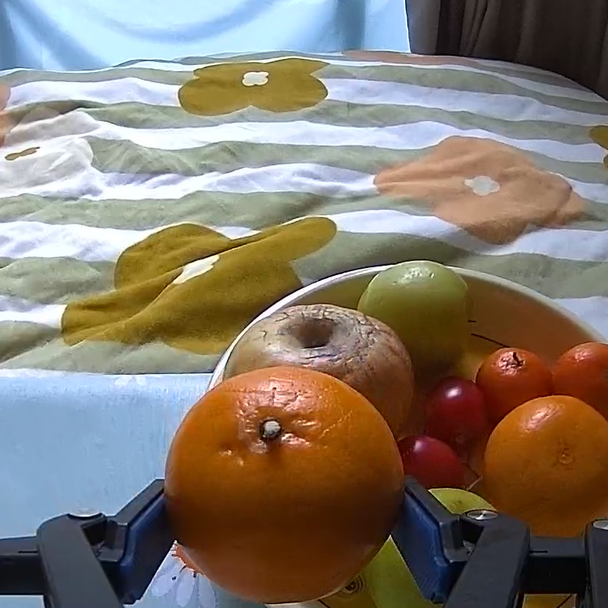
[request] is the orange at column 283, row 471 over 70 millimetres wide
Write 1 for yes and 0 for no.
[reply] 0
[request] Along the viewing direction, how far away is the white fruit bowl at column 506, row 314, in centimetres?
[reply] 28.0
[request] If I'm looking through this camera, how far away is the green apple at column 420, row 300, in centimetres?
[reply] 25.2
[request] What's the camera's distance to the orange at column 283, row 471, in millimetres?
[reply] 117
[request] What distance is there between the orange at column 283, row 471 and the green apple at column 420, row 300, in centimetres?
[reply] 15.6
